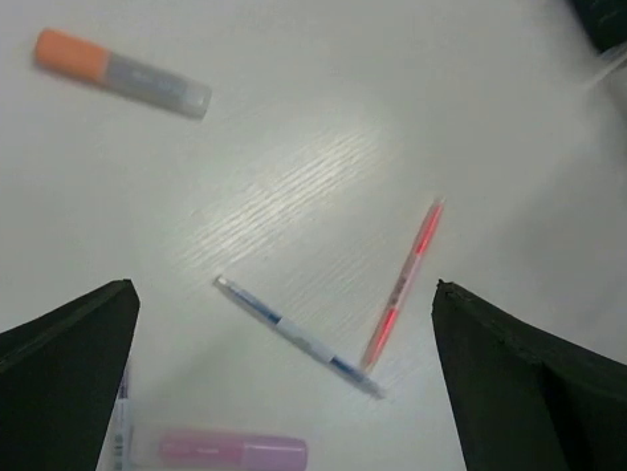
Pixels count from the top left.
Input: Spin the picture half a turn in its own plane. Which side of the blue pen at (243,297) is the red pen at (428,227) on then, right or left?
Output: left
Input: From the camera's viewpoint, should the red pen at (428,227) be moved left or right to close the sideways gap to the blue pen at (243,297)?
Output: left
